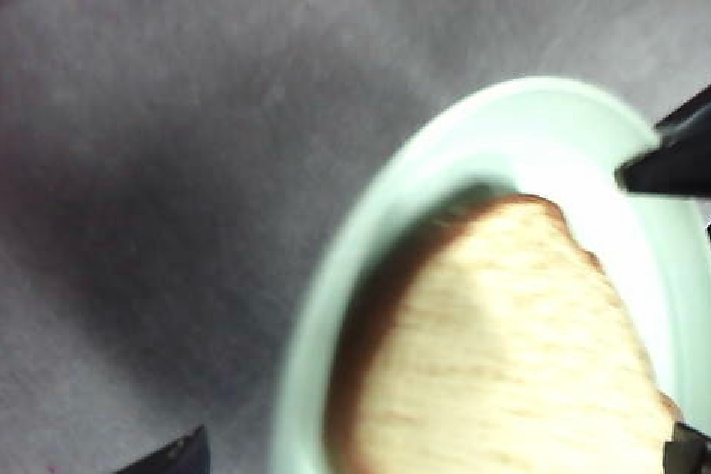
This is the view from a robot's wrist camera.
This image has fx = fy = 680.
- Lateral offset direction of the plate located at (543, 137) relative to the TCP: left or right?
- Right, I think.
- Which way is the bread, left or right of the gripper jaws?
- My answer: right.
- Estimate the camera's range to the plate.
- Maybe 7.6 inches.
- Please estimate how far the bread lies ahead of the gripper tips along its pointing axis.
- Roughly 1.1 inches.
